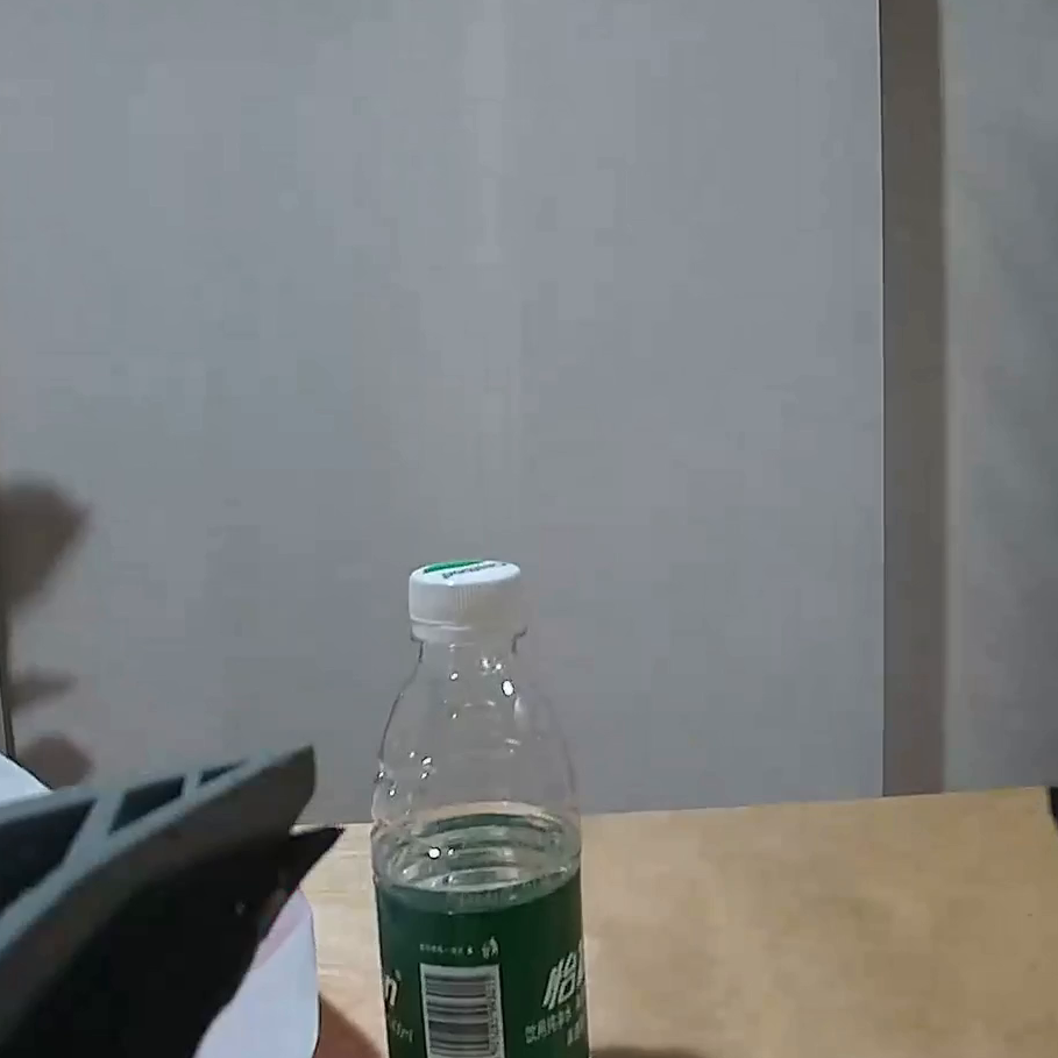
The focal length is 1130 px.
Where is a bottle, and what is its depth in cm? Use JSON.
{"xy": [474, 767], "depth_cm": 31.4}
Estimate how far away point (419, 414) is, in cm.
168.1
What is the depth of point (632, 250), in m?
1.529
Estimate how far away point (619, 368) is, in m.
1.538
